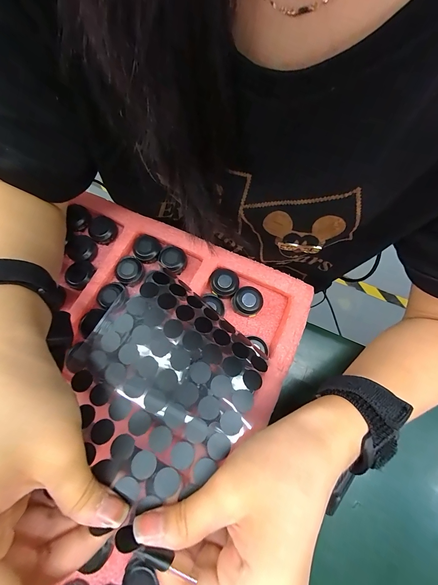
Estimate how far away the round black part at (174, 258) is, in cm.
27.9
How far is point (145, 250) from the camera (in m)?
0.277
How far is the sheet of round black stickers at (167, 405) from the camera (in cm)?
17.1
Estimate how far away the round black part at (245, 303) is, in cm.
26.3
